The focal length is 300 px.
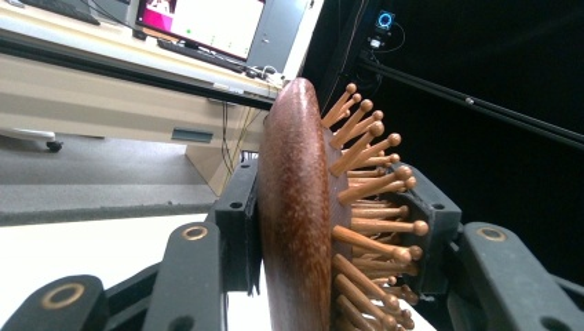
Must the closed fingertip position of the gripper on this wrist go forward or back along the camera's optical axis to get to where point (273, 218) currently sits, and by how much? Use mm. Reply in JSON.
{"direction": "back", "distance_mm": 43}

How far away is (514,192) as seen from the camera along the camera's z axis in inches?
40.97

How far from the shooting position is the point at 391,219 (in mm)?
90

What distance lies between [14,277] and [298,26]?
4.950 metres

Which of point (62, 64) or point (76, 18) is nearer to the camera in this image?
point (62, 64)

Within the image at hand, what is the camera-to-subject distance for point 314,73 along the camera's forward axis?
143.4cm

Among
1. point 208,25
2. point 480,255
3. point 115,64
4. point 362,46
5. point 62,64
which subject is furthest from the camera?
point 208,25

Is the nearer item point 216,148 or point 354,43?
point 354,43

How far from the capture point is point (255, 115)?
1.671 m

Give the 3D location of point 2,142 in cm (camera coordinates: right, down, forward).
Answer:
(-146.9, -11.6, 150.1)

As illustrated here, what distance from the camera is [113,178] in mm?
1577

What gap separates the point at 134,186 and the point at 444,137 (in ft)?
4.999

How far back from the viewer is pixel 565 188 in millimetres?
939

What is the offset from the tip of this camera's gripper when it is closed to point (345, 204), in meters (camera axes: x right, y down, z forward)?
(0.006, 0.004, -0.026)

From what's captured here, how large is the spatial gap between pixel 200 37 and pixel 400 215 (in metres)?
1.764

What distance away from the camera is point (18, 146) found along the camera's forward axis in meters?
1.521

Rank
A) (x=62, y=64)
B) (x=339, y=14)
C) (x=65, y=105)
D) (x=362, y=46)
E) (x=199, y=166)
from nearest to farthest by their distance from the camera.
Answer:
(x=62, y=64) → (x=65, y=105) → (x=339, y=14) → (x=362, y=46) → (x=199, y=166)

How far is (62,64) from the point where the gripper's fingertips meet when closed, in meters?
1.020

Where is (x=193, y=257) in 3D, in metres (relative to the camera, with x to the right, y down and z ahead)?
(-0.021, 0.019, 0.062)

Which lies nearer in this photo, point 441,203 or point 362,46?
point 441,203

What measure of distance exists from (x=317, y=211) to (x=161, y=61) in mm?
1360

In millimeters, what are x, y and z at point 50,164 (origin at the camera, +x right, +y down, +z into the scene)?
(-1213, -5, 1482)

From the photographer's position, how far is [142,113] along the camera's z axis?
52.86 inches

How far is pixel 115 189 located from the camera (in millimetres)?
1506

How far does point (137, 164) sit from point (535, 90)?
6.318ft

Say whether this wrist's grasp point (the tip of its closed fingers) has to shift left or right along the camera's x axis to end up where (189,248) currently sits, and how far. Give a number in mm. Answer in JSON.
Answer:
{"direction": "left", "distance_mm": 32}

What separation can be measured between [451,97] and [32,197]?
1.753 meters
